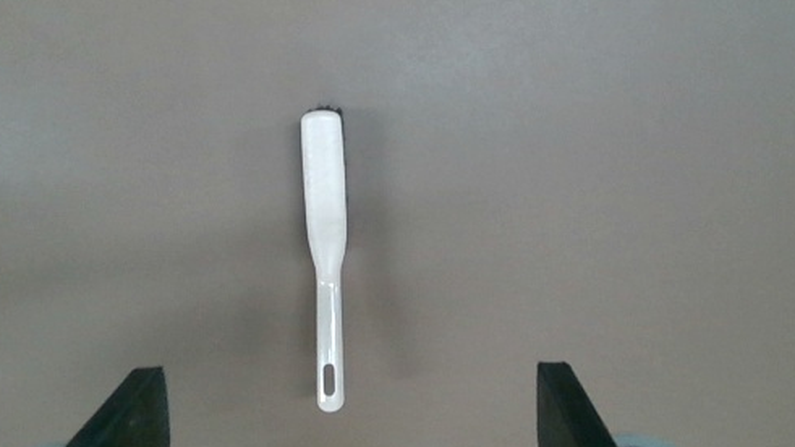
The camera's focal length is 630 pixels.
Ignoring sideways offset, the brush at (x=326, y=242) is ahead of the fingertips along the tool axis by 408 millimetres.
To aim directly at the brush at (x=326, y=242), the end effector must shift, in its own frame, down.
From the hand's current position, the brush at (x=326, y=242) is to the left.
